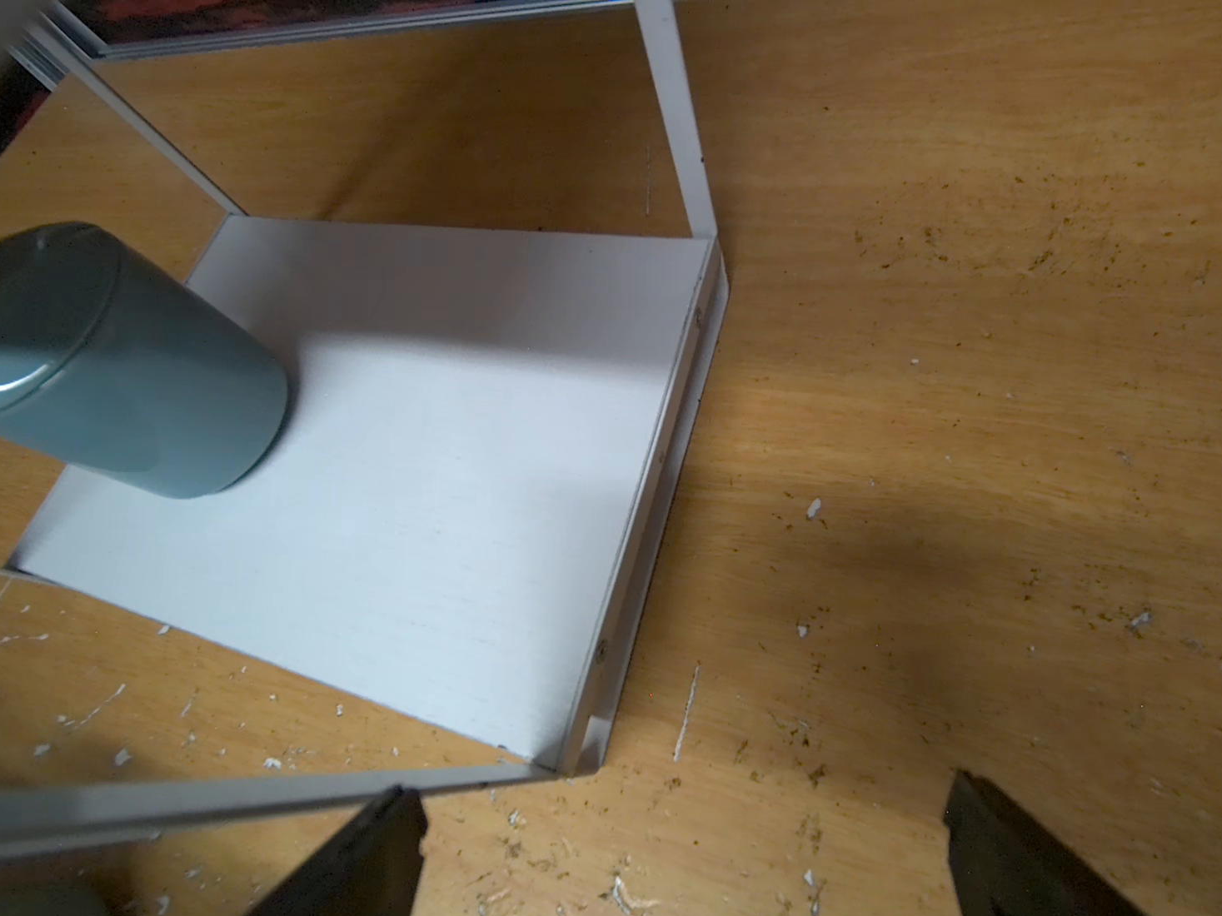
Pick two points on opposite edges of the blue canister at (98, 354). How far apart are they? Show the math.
True span: about 7.2 cm
Opposite edges: (60, 458), (136, 254)
Span in pixels = sqrt((136 - 60)^2 + (458 - 254)^2) = 218 px
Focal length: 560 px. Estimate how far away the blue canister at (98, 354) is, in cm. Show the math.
Distance from the camera = focal length * true span / span in pixels = 560 * 7.2 / 218 = 18.5 cm
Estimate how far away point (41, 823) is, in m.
0.060
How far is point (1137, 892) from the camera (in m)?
0.161
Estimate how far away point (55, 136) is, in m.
0.489
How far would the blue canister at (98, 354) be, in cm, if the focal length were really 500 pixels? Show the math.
Distance from the camera = focal length * true span / span in pixels = 500 * 7.2 / 218 = 16.5 cm
